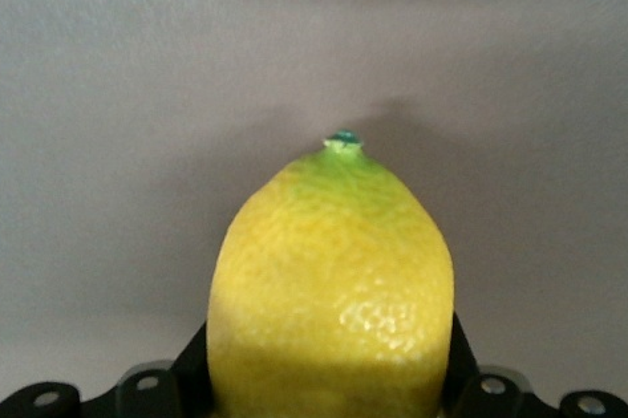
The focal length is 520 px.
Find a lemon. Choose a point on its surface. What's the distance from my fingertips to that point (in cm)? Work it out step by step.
Where the fingertips would meet: pixel (334, 348), depth ≈ 16.4 cm
Lemon: pixel (331, 297), depth ≈ 10.4 cm
Forward = object depth - fingertip depth = 10.4 - 16.4 = -6.0 cm
Right of the fingertips ≈ 0.3 cm
Down from the fingertips ≈ -3.3 cm
Straight-line distance = √(forward² + right² + down²) = √((-6.0)² + 0.3² + (-3.3)²) = 6.9 cm
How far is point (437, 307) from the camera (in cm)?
11.5
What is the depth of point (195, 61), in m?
0.144
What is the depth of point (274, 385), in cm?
10.6
